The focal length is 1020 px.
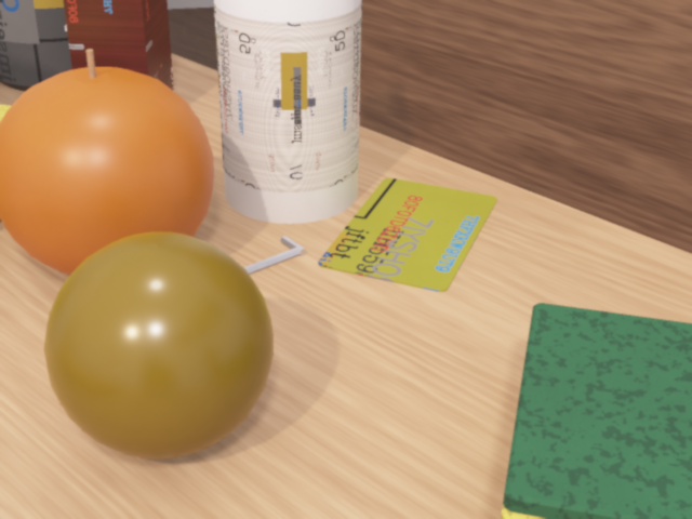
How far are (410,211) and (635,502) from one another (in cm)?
22.1

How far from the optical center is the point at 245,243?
423 millimetres

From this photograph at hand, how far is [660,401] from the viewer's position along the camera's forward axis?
0.28m

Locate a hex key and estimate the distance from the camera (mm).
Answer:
(279,257), 408 mm

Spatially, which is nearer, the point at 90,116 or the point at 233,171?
the point at 90,116

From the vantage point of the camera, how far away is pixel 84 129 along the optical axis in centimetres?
35.2

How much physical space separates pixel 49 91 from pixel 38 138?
0.86 inches

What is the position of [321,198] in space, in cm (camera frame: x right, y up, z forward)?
(-1.0, 2.6, 43.6)

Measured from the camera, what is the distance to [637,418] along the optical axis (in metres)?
0.27

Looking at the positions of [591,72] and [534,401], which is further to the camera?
[591,72]

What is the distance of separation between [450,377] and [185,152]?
0.407 feet

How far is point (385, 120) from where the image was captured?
1.00 m

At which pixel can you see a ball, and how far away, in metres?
(159, 345), 0.270 metres

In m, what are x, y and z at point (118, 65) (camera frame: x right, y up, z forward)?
(-0.113, 0.096, 0.505)

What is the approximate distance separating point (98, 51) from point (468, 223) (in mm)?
205

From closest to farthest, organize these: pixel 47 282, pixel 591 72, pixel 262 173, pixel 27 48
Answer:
pixel 47 282 < pixel 262 173 < pixel 27 48 < pixel 591 72

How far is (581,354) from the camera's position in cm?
29.7

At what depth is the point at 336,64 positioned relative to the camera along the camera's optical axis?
0.41 m

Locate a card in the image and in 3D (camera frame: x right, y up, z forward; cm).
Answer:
[410, 235], at (2.7, 1.0, 42.9)

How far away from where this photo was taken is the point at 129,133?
355 mm
